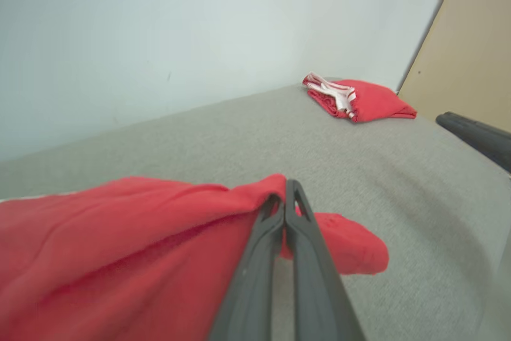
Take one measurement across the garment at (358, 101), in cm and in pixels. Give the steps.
Actual size ≈ 23.2 cm
Edges: (308, 89), (416, 115)
Apparent size = sqrt((416 - 308)^2 + (115 - 89)^2) = 111 px
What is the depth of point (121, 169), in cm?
25.8
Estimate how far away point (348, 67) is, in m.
0.847
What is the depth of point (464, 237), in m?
0.260
